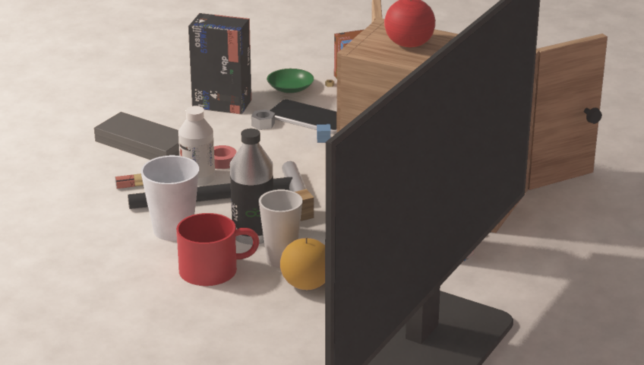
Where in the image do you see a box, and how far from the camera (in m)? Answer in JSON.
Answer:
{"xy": [220, 62], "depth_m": 2.698}

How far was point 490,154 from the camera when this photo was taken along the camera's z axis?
212.4 cm

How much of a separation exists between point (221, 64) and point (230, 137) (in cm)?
13.9

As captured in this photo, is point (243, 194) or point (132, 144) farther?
point (132, 144)

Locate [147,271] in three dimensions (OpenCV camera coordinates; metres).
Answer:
(-0.269, 0.136, 2.286)

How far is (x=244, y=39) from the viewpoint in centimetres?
269.1

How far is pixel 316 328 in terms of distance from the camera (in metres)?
2.156

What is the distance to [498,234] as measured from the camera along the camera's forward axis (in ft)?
7.804

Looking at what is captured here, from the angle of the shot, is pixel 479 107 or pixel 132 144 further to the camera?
pixel 132 144

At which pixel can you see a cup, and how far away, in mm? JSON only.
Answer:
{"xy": [279, 222], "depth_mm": 2243}

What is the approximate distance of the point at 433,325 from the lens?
6.981 ft

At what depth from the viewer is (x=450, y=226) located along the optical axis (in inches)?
81.10

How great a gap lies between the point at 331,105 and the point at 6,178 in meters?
0.621

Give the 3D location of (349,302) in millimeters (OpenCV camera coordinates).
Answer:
(34, 147, 1825)

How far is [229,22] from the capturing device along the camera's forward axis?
8.828 ft

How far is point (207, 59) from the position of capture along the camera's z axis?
270.2 cm

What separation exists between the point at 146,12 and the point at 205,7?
0.410 feet

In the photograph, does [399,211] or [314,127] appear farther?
[314,127]

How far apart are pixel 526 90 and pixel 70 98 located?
3.241 ft
